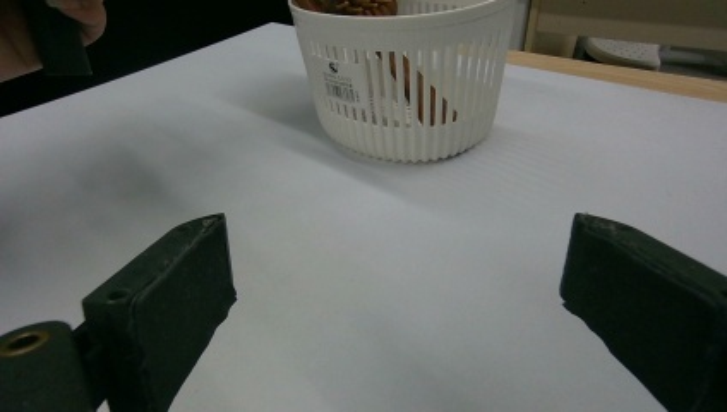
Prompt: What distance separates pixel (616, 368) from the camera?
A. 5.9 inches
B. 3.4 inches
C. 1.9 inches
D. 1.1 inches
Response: A

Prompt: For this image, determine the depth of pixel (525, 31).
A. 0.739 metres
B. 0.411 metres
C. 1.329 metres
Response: C

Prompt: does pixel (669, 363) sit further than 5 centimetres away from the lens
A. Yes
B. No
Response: A

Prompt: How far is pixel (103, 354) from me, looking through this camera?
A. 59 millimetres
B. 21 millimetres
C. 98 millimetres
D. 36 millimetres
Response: A

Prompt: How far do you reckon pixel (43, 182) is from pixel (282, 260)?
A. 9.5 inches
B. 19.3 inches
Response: A

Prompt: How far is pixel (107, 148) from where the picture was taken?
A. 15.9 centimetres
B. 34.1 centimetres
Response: B

